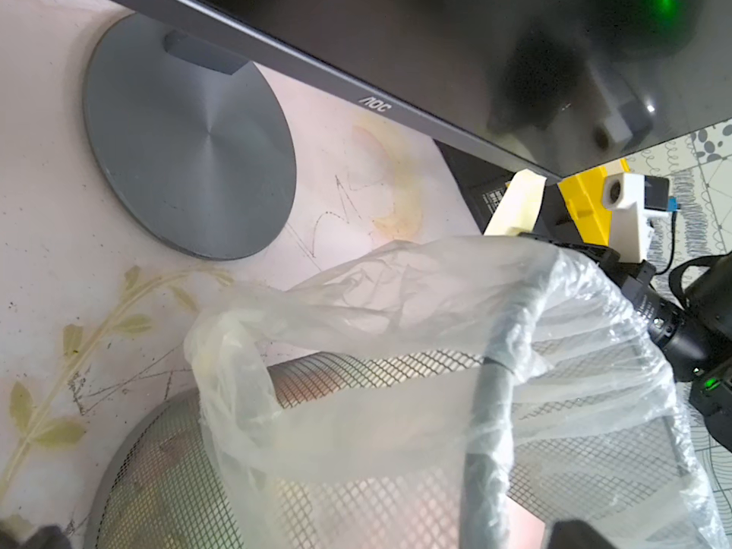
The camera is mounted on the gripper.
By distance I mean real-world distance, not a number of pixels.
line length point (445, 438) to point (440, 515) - 19 mm.
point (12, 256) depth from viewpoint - 285 mm.
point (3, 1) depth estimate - 311 mm.
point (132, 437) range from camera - 321 mm.
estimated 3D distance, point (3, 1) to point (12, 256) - 163 mm.
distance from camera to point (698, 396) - 494 mm.
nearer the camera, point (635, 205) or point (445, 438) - Point (445, 438).
